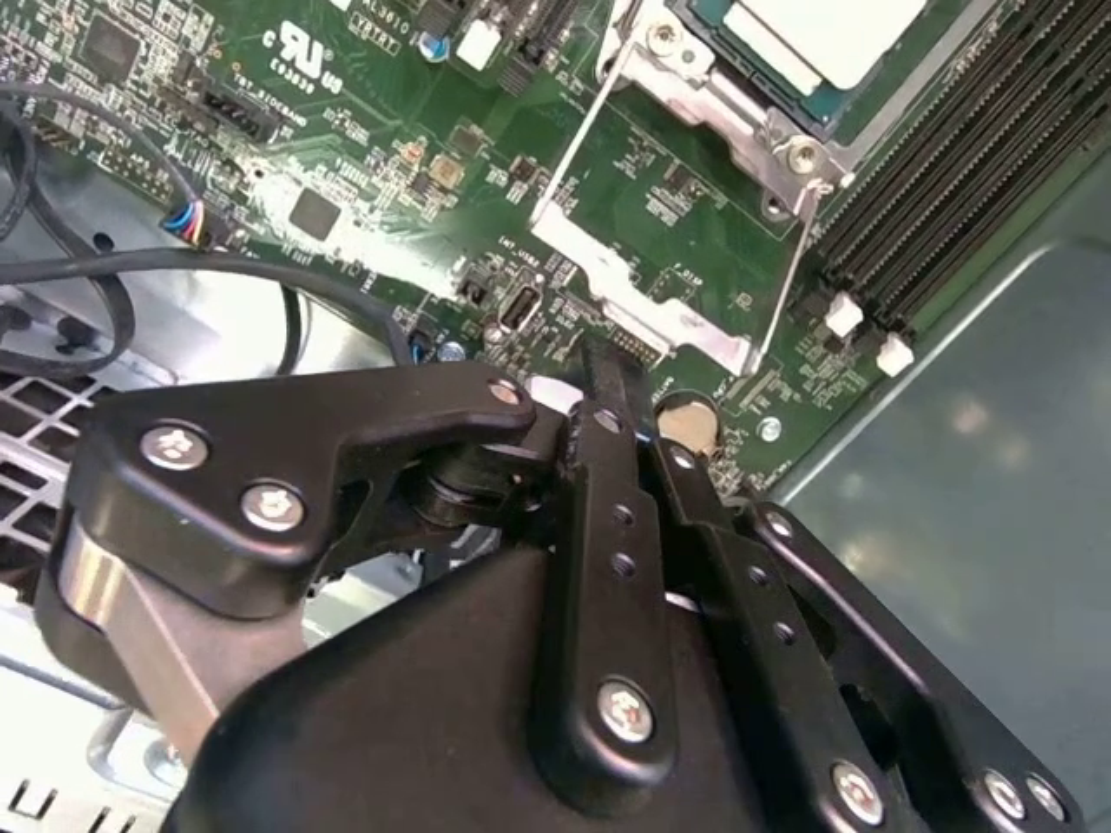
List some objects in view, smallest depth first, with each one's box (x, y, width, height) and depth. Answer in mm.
1. black cable: [0, 82, 200, 121]; 166 mm
2. black memory slot: [821, 0, 241, 262]; 169 mm
3. black memory slot: [870, 45, 241, 262]; 175 mm
4. green motherboard: [0, 0, 1095, 493]; 177 mm
5. black memory slot: [838, 10, 268, 276]; 178 mm
6. black cable: [0, 134, 135, 246]; 184 mm
7. black cable: [0, 248, 413, 116]; 186 mm
8. black cable: [274, 285, 30, 92]; 205 mm

